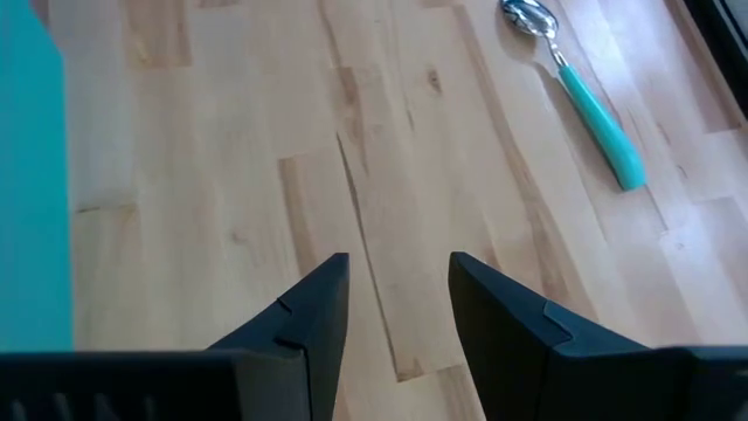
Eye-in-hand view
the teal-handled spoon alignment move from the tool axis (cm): right: 12.1; up: 9.4
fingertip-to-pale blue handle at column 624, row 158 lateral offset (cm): right: 17.9
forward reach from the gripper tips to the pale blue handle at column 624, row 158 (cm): 18.5
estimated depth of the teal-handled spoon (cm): 31.1
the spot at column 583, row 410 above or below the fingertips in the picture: below
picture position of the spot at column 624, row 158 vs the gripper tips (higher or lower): higher
